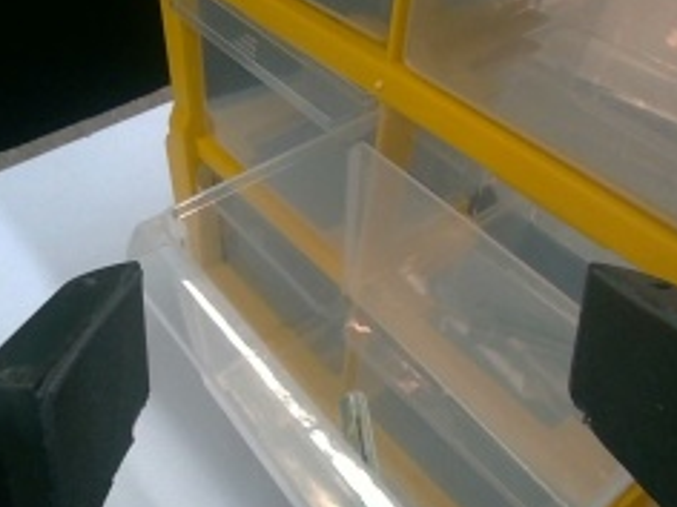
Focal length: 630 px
- Please tell me the depth of the spot at pixel <471, 110> as seen from the camera. Reply in plain English.
- The distance from the camera to the spot at pixel <471, 110> comes out to 6.9 inches.
- Please determine whether the spot at pixel <207, 107> is closer to the camera than the spot at pixel <486, 61>. Answer yes or no.
- No
- how about the spot at pixel <271, 201>, is it farther than 3.6 inches from the camera
Answer yes or no.
- Yes
